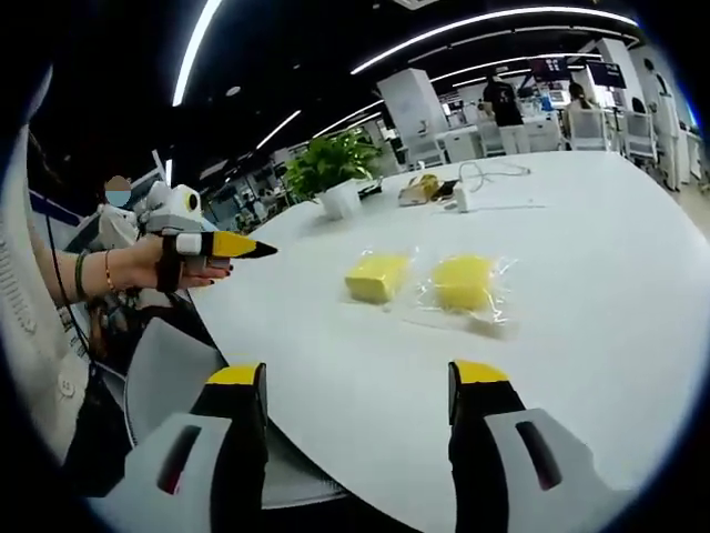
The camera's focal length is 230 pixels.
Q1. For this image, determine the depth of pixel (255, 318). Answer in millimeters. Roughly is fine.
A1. 498 mm.

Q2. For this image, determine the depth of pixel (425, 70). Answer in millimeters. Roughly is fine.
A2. 4274 mm.

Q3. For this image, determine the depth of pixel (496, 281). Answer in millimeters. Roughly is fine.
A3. 260 mm.

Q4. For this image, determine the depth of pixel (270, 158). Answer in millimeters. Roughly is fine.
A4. 5363 mm.

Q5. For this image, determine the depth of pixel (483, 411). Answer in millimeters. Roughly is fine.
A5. 57 mm.

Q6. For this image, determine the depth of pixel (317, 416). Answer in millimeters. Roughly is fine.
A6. 227 mm.

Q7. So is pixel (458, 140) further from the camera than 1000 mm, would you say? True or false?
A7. True.

